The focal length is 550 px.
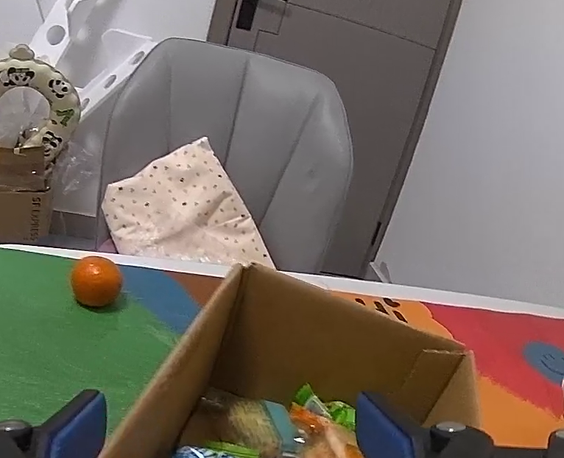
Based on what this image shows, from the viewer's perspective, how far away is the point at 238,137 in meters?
1.10

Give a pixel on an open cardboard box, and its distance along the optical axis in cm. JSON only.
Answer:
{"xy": [314, 326], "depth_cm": 34.2}

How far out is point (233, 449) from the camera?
27.0 centimetres

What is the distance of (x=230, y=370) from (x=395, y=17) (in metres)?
1.87

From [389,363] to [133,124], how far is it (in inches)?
30.92

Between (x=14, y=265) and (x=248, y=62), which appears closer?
(x=14, y=265)

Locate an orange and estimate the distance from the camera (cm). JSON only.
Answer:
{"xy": [96, 280], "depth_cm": 42.2}

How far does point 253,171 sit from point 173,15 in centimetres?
96.5

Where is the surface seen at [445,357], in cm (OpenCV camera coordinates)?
(10.3, 7.9, 32.8)

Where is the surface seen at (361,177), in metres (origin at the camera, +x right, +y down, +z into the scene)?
(0.320, -0.207, 2.195)

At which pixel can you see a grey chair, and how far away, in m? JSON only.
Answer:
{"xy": [238, 145], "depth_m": 1.102}

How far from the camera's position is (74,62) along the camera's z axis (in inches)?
67.31

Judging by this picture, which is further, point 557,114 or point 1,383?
point 557,114

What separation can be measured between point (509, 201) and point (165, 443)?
59.87 inches

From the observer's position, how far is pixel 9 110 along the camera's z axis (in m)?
1.48

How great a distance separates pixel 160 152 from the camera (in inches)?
40.77

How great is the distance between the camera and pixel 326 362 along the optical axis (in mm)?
347

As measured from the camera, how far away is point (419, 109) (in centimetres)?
211.7

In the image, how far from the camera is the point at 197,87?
1.05 metres

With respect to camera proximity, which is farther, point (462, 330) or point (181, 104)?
point (181, 104)
